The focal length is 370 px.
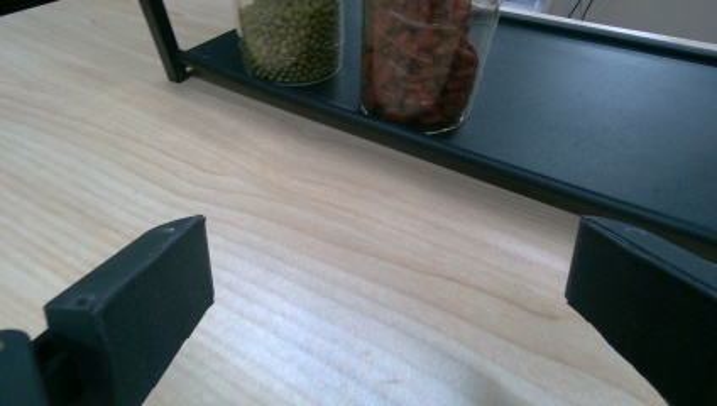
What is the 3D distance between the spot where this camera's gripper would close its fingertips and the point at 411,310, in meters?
0.040

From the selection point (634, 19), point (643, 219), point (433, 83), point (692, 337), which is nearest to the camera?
point (692, 337)

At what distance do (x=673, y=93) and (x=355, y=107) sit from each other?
198 mm

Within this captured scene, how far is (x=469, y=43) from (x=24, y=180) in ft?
0.736

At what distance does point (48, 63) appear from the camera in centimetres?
26.0

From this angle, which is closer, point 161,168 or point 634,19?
point 161,168

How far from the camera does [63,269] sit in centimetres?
14.2

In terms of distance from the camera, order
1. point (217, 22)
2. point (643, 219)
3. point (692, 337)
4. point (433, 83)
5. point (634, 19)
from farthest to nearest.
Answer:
point (634, 19)
point (217, 22)
point (433, 83)
point (643, 219)
point (692, 337)

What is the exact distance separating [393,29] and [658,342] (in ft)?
0.489

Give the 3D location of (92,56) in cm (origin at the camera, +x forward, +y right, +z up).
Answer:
(27.0, -19.7, 10.8)

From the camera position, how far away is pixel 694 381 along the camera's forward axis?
0.063m

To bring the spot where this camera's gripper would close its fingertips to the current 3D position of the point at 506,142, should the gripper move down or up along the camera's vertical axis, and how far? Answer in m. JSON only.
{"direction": "up", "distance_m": 0.037}

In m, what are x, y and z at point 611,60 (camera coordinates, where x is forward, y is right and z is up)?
(0.255, 0.177, 0.100)

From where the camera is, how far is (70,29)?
30.4 centimetres

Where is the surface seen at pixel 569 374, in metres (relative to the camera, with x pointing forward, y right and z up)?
(0.119, 0.069, -0.056)

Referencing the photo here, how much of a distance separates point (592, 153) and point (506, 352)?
11.8 cm

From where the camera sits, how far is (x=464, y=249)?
15.3cm

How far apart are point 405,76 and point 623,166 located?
11.4 centimetres

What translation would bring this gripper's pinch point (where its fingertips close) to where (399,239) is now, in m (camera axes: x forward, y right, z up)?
(0.044, 0.009, -0.009)

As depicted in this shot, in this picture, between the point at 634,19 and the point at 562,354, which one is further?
the point at 634,19

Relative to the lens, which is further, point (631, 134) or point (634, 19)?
point (634, 19)

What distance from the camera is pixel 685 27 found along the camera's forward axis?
1.095m

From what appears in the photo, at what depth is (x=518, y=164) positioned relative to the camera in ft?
0.577

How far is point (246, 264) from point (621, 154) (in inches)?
7.37

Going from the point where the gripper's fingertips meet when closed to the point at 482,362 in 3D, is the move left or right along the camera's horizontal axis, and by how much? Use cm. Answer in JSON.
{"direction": "right", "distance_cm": 3.2}

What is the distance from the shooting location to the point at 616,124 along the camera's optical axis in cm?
20.2

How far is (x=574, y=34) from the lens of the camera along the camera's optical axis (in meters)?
0.281
